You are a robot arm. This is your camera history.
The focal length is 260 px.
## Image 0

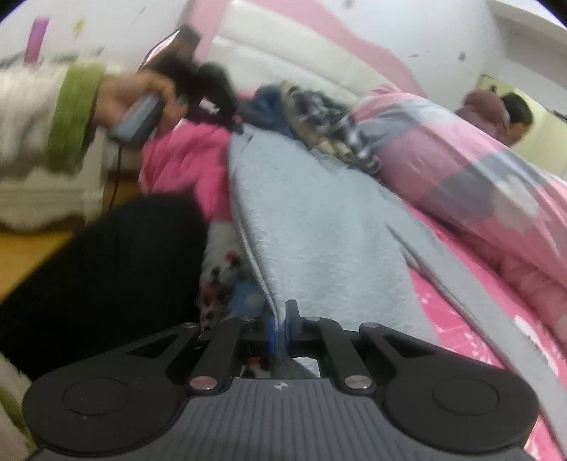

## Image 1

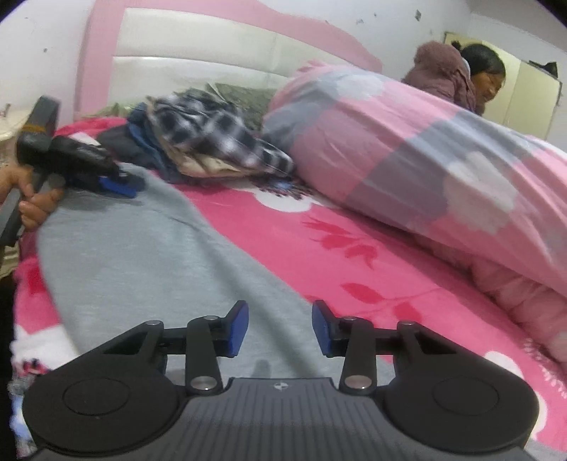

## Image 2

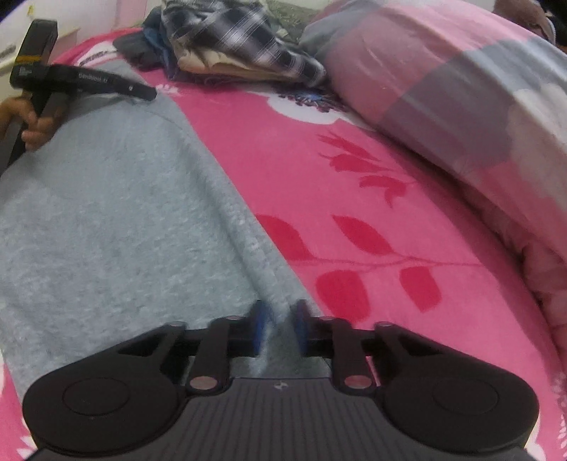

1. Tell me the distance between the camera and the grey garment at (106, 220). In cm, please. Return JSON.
{"value_cm": 16.0}
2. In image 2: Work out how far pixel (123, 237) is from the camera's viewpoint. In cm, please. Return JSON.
{"value_cm": 15.5}
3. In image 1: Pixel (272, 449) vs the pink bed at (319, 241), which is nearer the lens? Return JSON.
{"value": "pixel (272, 449)"}
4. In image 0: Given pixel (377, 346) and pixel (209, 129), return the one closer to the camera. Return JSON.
{"value": "pixel (377, 346)"}
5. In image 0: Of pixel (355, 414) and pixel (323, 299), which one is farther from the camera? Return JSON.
{"value": "pixel (323, 299)"}
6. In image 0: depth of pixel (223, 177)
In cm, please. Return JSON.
{"value_cm": 31.0}
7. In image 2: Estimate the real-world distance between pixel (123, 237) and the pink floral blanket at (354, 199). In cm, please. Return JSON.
{"value_cm": 21.8}
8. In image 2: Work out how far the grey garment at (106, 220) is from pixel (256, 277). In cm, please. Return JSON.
{"value_cm": 11.8}
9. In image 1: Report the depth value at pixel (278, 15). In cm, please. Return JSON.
{"value_cm": 81.1}
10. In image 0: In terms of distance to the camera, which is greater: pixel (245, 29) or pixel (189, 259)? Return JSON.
{"value": "pixel (245, 29)"}
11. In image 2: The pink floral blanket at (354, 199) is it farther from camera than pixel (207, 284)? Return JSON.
{"value": true}
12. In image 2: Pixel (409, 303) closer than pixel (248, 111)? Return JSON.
{"value": true}
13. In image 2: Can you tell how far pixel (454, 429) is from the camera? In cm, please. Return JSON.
{"value_cm": 3.5}
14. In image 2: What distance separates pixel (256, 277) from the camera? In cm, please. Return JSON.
{"value_cm": 14.4}
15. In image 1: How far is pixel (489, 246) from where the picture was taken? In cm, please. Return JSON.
{"value_cm": 33.2}
